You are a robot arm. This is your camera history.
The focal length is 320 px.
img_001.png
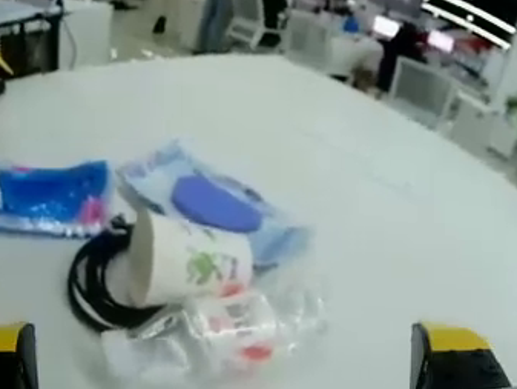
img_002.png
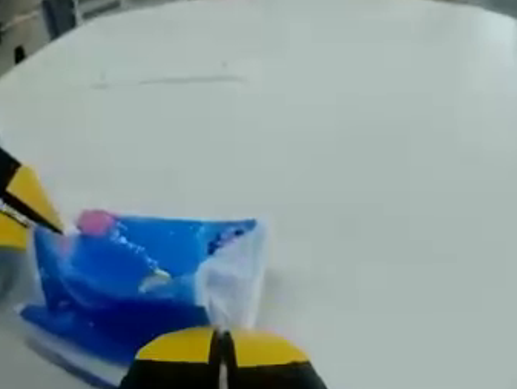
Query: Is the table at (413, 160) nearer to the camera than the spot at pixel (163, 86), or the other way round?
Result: the table at (413, 160)
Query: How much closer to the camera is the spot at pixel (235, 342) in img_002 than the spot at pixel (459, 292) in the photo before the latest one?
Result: 26.6 centimetres
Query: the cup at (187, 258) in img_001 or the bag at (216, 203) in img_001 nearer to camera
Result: the cup
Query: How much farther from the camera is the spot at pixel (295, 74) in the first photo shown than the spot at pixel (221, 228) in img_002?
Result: 88.5 centimetres
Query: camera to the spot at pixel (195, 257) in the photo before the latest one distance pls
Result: approx. 22.0 centimetres
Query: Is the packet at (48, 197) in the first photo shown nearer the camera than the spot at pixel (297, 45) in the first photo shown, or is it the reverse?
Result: the packet at (48, 197) in the first photo shown
